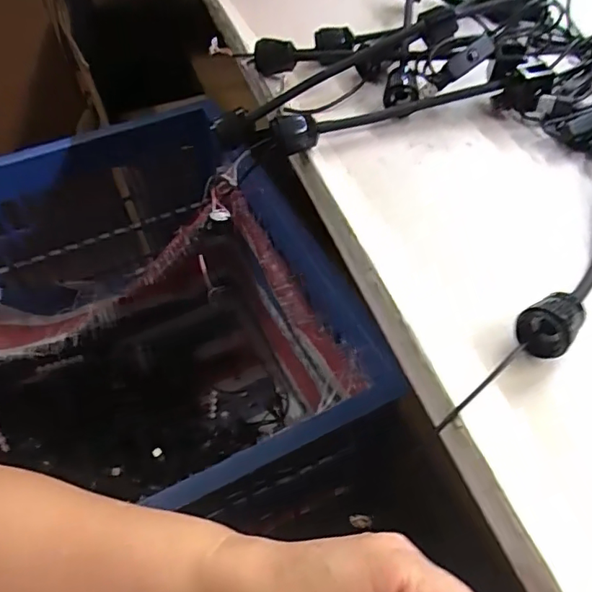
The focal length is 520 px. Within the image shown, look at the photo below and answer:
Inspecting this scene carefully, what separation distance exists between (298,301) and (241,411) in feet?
1.391

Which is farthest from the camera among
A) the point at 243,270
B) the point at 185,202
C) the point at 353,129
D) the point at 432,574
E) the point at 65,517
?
the point at 243,270

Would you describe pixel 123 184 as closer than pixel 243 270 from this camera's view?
Yes

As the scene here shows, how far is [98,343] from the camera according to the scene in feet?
3.769

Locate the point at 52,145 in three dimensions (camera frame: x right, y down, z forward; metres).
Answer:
(-0.382, -0.236, 0.835)

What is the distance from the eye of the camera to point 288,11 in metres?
0.787

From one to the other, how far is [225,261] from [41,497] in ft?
2.826

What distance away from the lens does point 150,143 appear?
0.902 metres

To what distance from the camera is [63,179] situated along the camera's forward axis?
0.877m

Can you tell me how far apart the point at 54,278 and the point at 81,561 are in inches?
33.32

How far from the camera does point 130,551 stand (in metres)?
0.232

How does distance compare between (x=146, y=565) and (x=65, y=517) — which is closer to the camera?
(x=146, y=565)

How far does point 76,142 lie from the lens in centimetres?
84.1

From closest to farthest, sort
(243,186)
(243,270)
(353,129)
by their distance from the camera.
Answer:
(353,129), (243,186), (243,270)

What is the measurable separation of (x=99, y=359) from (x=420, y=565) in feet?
3.412

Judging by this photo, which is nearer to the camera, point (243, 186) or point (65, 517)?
point (65, 517)

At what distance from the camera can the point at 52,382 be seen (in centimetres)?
108.1

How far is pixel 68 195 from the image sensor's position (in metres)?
0.903

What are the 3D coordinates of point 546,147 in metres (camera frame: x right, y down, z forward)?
(0.192, -0.113, 0.398)

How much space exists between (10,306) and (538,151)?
90.8 centimetres

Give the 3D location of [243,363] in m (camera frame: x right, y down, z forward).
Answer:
(-0.112, 0.145, 1.112)

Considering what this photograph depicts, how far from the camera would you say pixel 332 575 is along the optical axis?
0.198m

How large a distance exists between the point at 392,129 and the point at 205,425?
2.618ft
